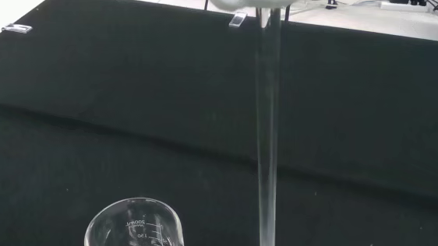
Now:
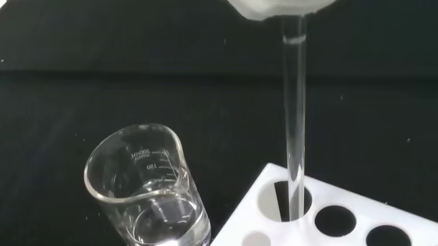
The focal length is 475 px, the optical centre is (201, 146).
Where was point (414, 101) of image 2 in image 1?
[378, 209]
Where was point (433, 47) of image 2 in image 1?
[398, 162]
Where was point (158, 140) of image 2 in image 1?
[156, 214]
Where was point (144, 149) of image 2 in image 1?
[140, 220]
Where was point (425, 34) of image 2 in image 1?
[392, 149]
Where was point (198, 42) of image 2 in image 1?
[189, 113]
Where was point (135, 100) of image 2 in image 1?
[123, 158]
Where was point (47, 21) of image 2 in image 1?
[42, 61]
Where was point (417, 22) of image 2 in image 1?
[386, 136]
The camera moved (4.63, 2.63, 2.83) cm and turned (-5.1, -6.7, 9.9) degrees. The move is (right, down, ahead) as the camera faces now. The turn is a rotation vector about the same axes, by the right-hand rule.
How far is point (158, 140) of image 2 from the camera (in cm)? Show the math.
Same point in image 1: (156, 214)
Lens distortion: small
With the camera's turn undone = (156, 214) rotated by (5.1, 6.7, -9.9) degrees = (220, 173)
Disparity in x = 220 − 158 = 62 px
Pixels from centre = 220 − 201 = 19 px
Depth = (focal length × move right − pixels from centre × move ahead) / disparity = (475 × 4.63 − 19 × 2.83) / 62 = (2199.25 − 53.77) / 62 = 2145.48 / 62 = 34.6 cm
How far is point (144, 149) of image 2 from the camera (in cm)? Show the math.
Same point in image 1: (140, 220)
Lens distortion: small
With the camera's turn undone = (140, 220) rotated by (5.1, 6.7, -9.9) degrees = (206, 181)
Disparity in x = 206 − 144 = 62 px
Pixels from centre = 206 − 201 = 5 px
Depth = (focal length × move right − pixels from centre × move ahead) / disparity = (475 × 4.63 − 5 × 2.83) / 62 = (2199.25 − 14.15) / 62 = 2185.1 / 62 = 35.2 cm
